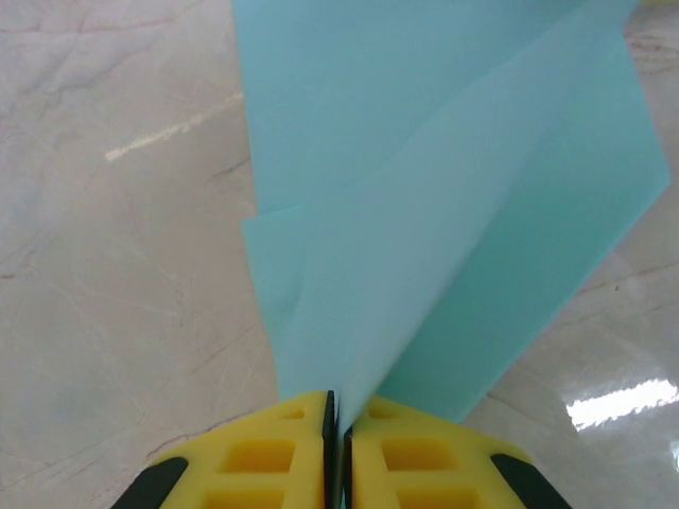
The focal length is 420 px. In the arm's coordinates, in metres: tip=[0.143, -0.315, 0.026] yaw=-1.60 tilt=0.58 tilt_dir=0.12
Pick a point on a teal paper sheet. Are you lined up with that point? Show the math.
Teal paper sheet: at (456, 154)
Spot straight below the gripper: (341, 401)
Gap right in the image ≈ 0.030 m
Gap up in the image ≈ 0.062 m
Image right, in the arm's axes = (cos(yaw), sin(yaw)) = (cos(-1.60), sin(-1.60)) = (-0.029, -1.000)
Image up, in the arm's axes = (-sin(yaw), cos(yaw)) = (1.000, -0.029)
Move = gap right × image right + gap up × image up = 0.030 × (-0.029, -1.000) + 0.062 × (1.000, -0.029) = (0.061, -0.032) m
Target = tip + move = (0.143, -0.315) + (0.061, -0.032) = (0.204, -0.347) m
Distance to move = √(0.061² + (-0.032)²) = 0.069 m
Lined up (within 0.02 m)? 0.069 ≥ 0.02, so no
